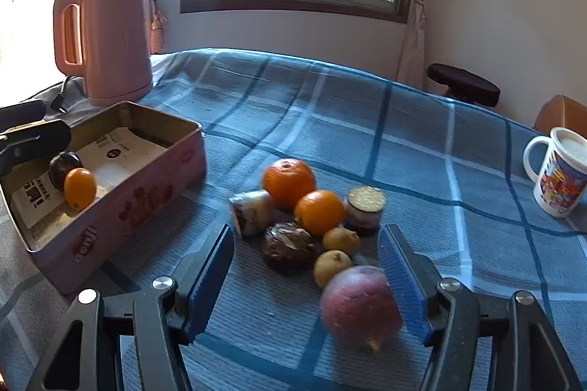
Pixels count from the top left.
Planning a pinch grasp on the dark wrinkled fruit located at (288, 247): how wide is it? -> 1.4 inches
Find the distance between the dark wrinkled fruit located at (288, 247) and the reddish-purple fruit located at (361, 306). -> 2.8 inches
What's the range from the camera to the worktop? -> 12.8 inches
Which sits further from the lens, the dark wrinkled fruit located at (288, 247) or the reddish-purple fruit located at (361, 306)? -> The dark wrinkled fruit
